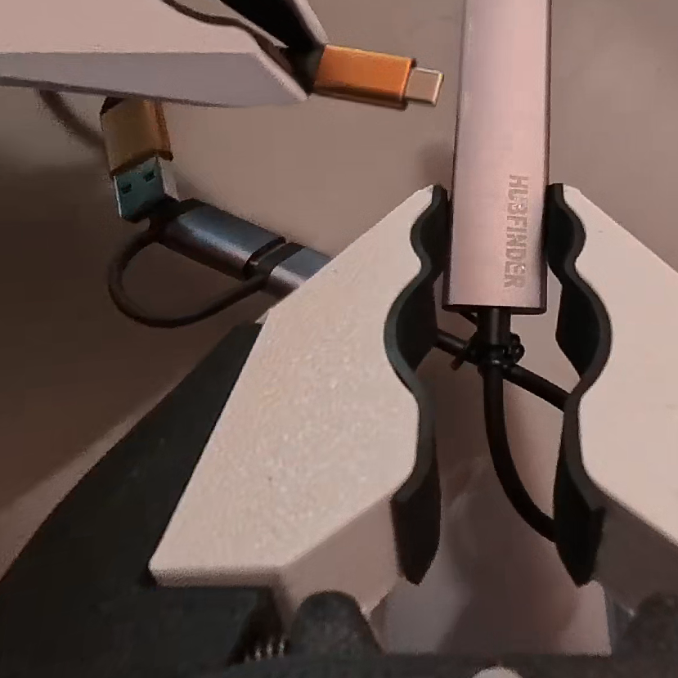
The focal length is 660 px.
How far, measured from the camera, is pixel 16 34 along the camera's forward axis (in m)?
0.104

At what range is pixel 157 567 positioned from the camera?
73mm

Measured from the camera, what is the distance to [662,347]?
0.082 meters

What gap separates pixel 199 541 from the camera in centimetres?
7.4

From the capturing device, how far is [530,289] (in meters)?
0.129

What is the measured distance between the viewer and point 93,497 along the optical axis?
8.1 cm

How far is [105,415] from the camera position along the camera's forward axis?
192 millimetres

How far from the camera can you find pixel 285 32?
0.140 metres
